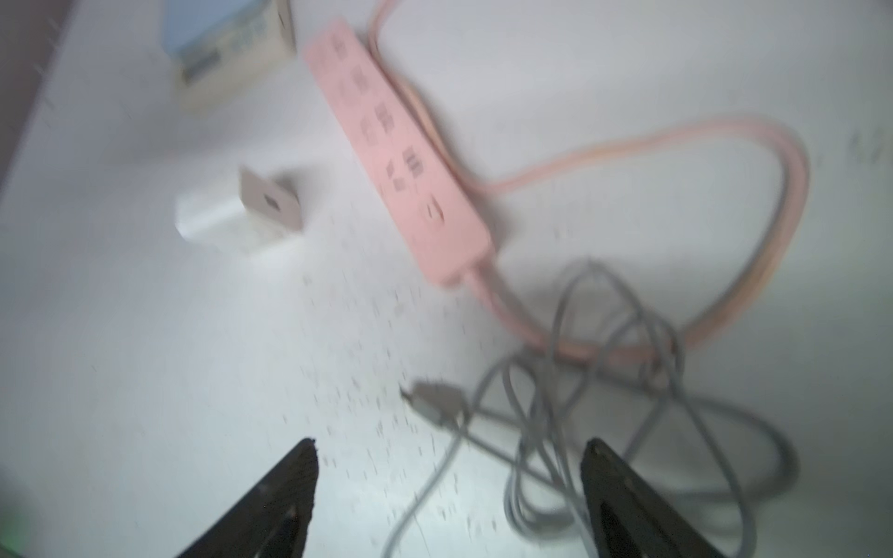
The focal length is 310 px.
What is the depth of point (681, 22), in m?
0.196
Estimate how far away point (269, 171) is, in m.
0.276
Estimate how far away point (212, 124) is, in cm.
31.6
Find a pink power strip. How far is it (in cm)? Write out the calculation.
Location: (438, 222)
Edges: (366, 171), (423, 134)
Apparent size = √((423 − 366)² + (171 − 134)²) = 68 px
Real size ≈ 4.4 cm
Depth = focal length × real size / apparent size = 310 × 4.4 / 68 = 20.1 cm
